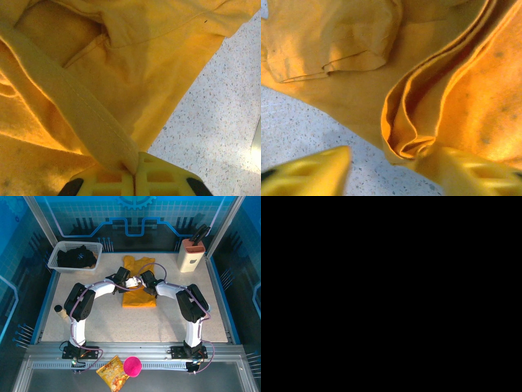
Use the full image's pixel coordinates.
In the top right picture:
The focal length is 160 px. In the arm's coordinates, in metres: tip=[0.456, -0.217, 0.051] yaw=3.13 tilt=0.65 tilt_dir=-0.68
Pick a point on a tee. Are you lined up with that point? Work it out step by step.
Tee: pixel (342, 94)
Going straight down, the gripper lands at: (397, 153)
Error right in the image: about -0.069 m
Error up in the image: about 0.032 m
Image right, in the arm's axes = (cos(yaw), sin(yaw)) = (cos(3.13), sin(3.13)) = (-1.000, 0.012)
Image up, in the arm's axes = (-sin(yaw), cos(yaw)) = (-0.012, -1.000)
Move = error right * image right + error up * image up = -0.069 * (-1.000, 0.012) + 0.032 * (-0.012, -1.000) = (0.069, -0.033) m
Target = tip + move = (0.456, -0.217) + (0.069, -0.033) = (0.525, -0.250) m
Length of the move = sqrt(0.069^2 + (-0.033)^2) = 0.076 m
Lined up (within 0.02 m)? 0.076 >= 0.02, so no
